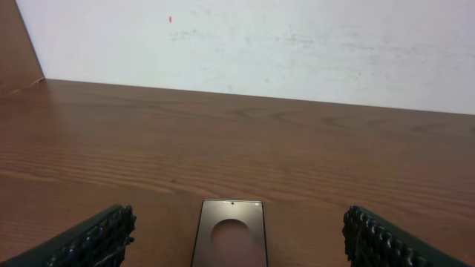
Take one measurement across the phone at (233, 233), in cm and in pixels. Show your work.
Real size ≈ 7.7 cm
Opposite edges: (197, 233), (265, 233)
Apparent size = 265 - 197 = 68 px
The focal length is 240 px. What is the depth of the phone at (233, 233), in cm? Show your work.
Depth = focal length · real size / apparent size = 240 · 7.7 / 68 = 27.2 cm
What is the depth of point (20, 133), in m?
0.415
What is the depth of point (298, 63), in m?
0.571
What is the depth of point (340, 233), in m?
0.283
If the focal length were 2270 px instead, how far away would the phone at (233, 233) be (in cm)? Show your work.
Depth = focal length · real size / apparent size = 2270 · 7.7 / 68 = 257.0 cm
